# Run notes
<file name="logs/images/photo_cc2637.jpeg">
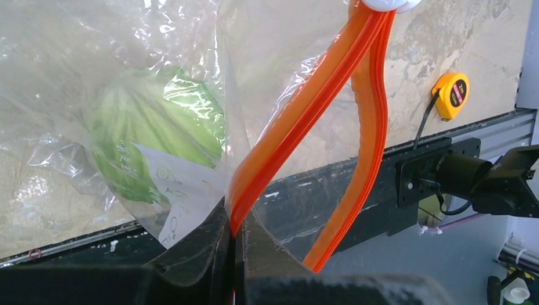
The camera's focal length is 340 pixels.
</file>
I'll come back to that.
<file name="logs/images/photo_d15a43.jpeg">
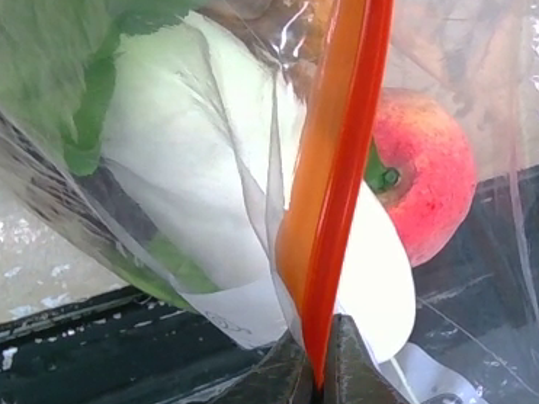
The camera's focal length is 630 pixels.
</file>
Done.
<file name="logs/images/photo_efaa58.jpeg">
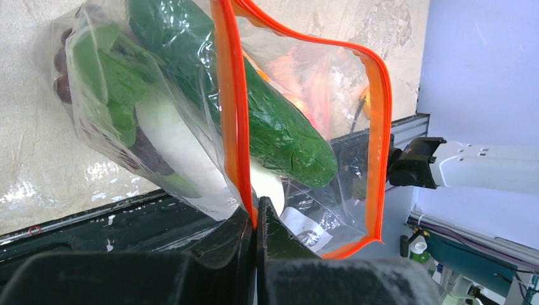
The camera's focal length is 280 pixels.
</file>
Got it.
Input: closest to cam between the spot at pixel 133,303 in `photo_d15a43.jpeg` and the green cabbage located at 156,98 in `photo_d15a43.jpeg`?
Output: The green cabbage located at 156,98 in `photo_d15a43.jpeg`.
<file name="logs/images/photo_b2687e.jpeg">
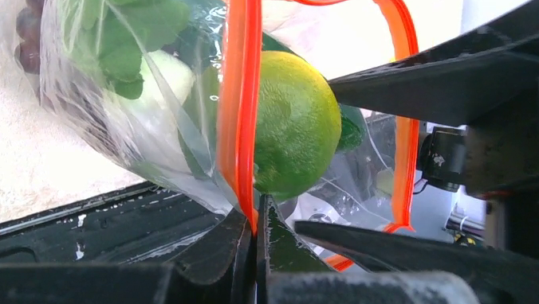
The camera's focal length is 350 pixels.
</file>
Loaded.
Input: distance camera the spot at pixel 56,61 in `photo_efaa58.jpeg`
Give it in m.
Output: 0.230 m.
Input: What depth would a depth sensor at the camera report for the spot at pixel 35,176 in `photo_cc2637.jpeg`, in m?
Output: 0.252 m.
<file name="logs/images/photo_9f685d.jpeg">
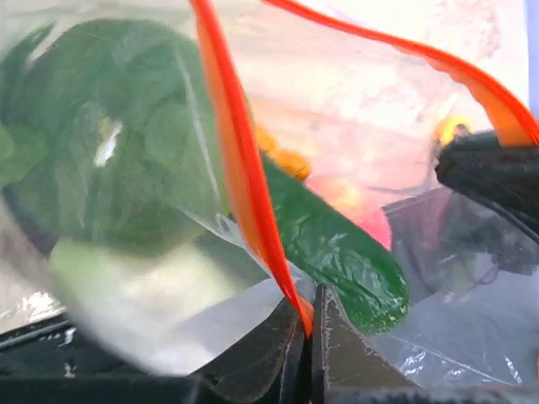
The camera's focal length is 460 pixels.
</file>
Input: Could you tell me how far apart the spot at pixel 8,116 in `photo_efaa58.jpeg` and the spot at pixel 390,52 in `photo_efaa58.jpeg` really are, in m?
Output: 0.595 m.
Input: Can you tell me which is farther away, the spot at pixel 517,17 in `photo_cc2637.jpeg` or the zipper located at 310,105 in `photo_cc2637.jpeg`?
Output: The spot at pixel 517,17 in `photo_cc2637.jpeg`.
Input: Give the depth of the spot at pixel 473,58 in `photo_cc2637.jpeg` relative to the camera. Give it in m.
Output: 0.527 m.
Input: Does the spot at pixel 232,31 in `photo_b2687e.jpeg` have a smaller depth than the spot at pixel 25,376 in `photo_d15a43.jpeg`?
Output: Yes.
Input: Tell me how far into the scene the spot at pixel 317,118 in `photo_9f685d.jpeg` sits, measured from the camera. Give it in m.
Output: 0.464 m.
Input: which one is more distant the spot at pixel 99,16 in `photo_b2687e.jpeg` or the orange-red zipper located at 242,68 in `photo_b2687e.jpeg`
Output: The spot at pixel 99,16 in `photo_b2687e.jpeg`.
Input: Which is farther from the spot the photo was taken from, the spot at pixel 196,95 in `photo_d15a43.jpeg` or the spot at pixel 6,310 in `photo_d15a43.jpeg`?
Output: The spot at pixel 6,310 in `photo_d15a43.jpeg`.
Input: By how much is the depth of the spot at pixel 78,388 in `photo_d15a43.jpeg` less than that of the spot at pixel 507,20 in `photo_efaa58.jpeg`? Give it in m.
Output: 0.238 m.
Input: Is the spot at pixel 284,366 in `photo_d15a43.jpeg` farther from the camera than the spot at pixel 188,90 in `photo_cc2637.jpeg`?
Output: No.
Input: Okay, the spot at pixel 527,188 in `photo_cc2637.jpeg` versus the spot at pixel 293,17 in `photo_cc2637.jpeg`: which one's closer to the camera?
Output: The spot at pixel 293,17 in `photo_cc2637.jpeg`.
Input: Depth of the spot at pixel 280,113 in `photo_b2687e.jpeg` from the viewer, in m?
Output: 0.135 m.
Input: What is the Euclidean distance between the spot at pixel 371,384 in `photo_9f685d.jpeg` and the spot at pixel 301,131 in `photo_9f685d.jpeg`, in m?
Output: 0.399 m.
